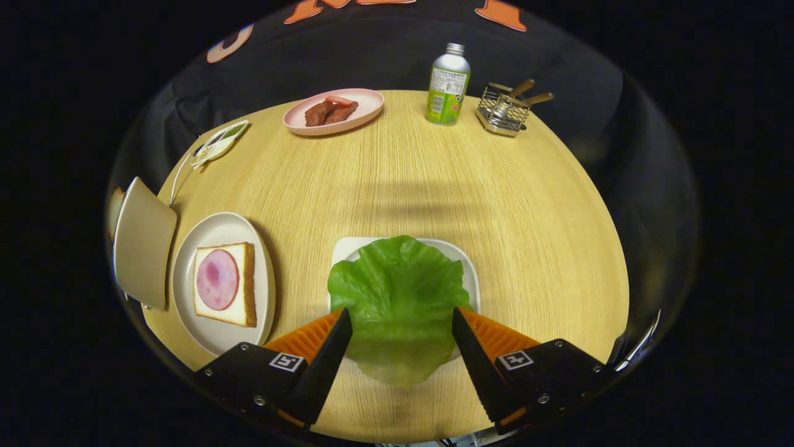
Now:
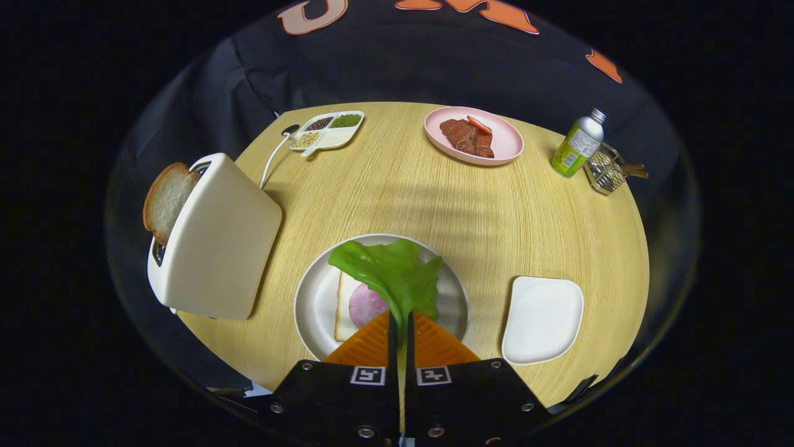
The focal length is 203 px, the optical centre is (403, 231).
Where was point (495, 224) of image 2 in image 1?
[329, 185]
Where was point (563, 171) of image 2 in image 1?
[437, 119]
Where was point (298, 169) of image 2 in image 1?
[194, 180]
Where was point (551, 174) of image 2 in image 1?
[422, 126]
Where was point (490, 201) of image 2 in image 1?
[330, 164]
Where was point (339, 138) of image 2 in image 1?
[223, 147]
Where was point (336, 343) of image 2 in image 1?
[200, 320]
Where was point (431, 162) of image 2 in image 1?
[284, 147]
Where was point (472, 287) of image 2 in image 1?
[295, 255]
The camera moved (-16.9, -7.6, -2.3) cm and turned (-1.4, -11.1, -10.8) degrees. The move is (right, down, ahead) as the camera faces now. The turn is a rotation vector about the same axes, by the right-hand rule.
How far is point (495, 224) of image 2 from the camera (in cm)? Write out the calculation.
In image 1: (329, 185)
Lens distortion: too large to triangulate
Depth ≈ 28.1 cm
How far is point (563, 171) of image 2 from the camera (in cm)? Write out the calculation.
In image 1: (437, 119)
Lens distortion: too large to triangulate
Depth ≈ 30.9 cm
